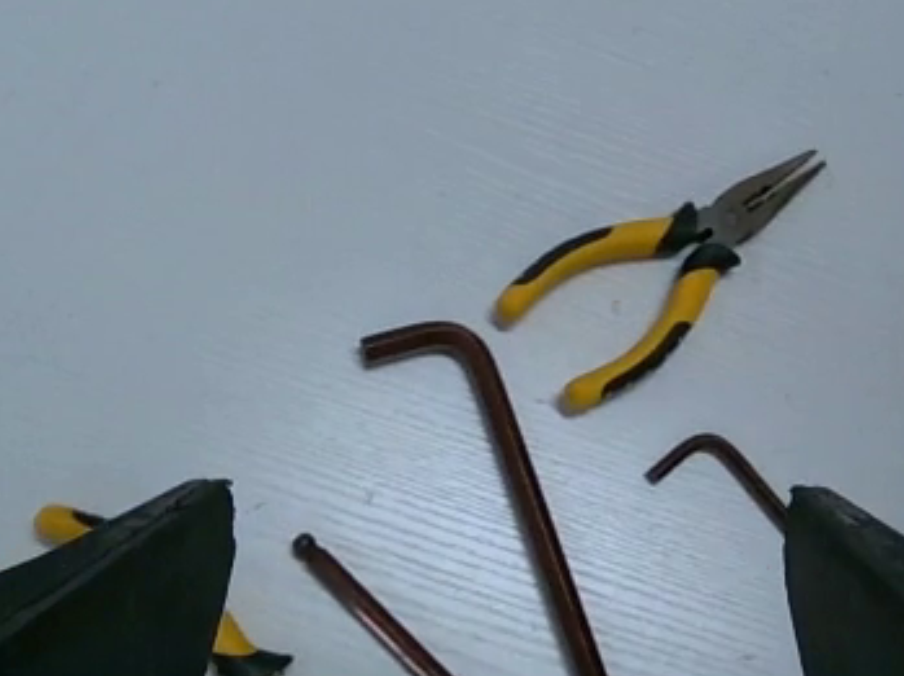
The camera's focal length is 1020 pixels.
How far do the arm's fingertips sit from the yellow-handled pliers at <747, 208>? Give it in inches. Leave out the unit.
12.2
